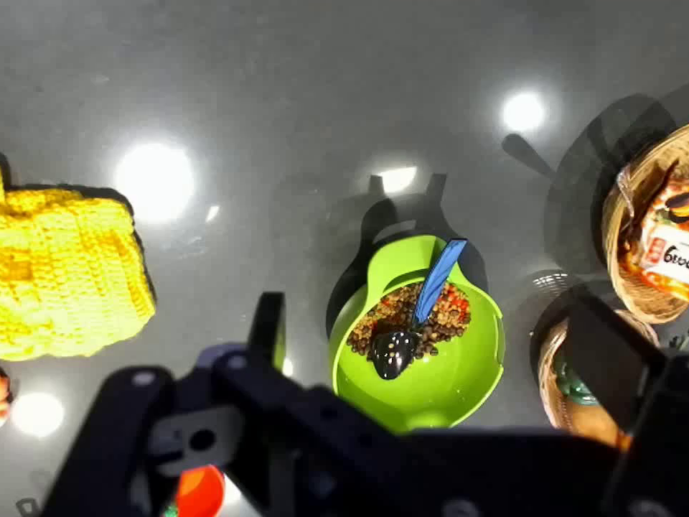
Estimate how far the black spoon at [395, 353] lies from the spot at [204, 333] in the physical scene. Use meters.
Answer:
0.207m
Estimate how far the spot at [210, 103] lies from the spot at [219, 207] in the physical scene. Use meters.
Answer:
0.096m
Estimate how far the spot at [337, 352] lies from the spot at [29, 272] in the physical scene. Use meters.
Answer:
0.285m
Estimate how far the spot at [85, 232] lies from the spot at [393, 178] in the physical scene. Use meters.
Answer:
0.299m
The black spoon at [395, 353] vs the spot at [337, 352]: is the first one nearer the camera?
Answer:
no
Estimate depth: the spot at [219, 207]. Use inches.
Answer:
19.9in
